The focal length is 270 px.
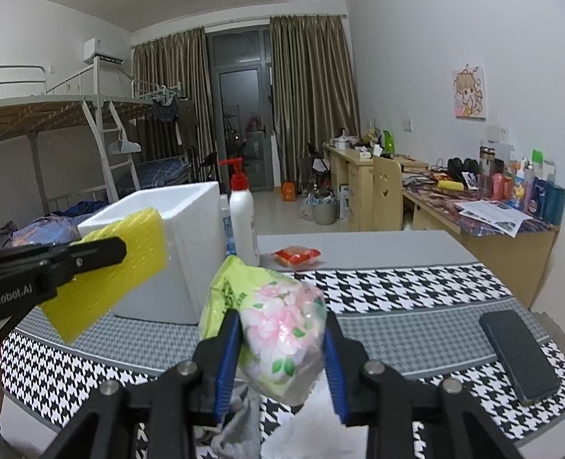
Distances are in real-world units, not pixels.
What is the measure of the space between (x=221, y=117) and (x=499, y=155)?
3680 millimetres

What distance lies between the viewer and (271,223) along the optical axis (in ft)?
9.275

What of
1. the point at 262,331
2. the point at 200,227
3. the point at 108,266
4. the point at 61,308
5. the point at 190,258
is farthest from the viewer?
the point at 200,227

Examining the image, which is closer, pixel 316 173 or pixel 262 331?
pixel 262 331

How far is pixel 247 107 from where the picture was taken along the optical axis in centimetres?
370.8

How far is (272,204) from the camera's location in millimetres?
3423

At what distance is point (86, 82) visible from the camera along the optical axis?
230.0cm

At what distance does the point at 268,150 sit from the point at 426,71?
2.730 metres

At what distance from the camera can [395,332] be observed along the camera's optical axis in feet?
0.995

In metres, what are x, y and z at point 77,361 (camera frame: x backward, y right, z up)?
(-0.255, -0.285, -0.177)

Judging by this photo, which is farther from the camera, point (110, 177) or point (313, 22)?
point (313, 22)

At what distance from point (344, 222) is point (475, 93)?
182.4 centimetres

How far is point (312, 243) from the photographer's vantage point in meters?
0.566

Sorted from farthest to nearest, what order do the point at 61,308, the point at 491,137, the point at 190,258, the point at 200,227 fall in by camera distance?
the point at 491,137, the point at 200,227, the point at 190,258, the point at 61,308

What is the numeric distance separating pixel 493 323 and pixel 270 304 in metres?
0.348

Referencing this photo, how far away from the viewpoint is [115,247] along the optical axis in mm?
152

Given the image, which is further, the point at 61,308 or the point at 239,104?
the point at 239,104

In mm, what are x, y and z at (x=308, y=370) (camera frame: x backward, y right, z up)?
(-94, 10, -55)

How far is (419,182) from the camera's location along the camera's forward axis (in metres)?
1.080

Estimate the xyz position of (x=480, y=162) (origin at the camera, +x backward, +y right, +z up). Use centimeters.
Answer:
(-91.5, 86.9, 31.5)

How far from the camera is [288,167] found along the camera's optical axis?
3792 mm

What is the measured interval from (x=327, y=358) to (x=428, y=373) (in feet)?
0.755

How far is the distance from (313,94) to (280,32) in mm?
1096
